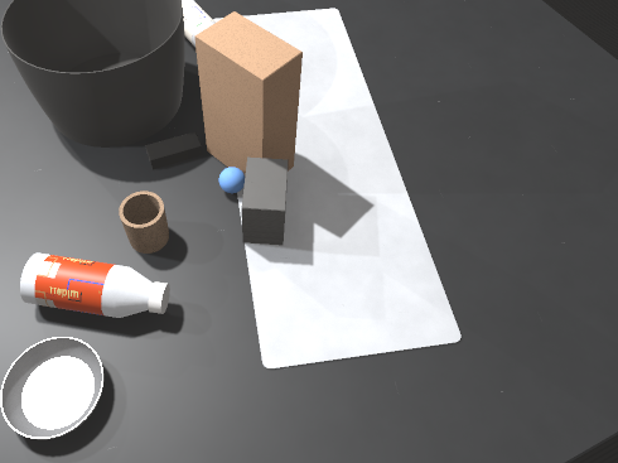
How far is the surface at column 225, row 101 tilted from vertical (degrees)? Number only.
0

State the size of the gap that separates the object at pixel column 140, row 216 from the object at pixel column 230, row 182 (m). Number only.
0.075

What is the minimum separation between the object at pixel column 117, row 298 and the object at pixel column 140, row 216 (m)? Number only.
0.034

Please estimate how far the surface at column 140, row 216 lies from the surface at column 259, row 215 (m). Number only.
0.142

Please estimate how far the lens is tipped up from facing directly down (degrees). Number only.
33

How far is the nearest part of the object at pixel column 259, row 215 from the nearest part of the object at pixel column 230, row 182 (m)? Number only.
0.005

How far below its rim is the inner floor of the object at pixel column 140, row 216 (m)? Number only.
0.046

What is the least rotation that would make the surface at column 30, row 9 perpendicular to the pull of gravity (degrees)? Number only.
87

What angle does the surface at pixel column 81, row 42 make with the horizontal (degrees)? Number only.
81

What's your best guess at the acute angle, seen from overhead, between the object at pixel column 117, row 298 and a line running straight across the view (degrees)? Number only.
7

